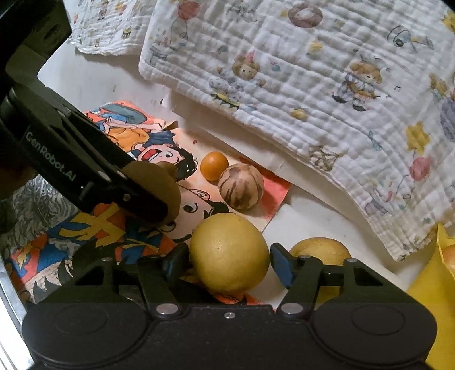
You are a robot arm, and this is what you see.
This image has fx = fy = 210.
- How wide should I open the fingers to get around the brown oval fruit at x=241, y=184? Tell me briefly.
- Around 4.9 cm, I'd say.
- Grasp planning: width of the round yellow fruit at x=229, y=256? Tell me briefly.
- Around 4.5 cm, I'd say.
- From where this photo was taken, how far away is the brown oval fruit at x=241, y=184? Tell me briefly.
- Approximately 21.5 cm.
- Tell me how far into the scene the yellow-green fruit at x=327, y=249 sits, measured from the camera. Tell me briefly.
- 14.9 cm from the camera.
- depth from camera for the round yellow fruit at x=229, y=256
Tell me briefly.
- About 11.3 cm from the camera.
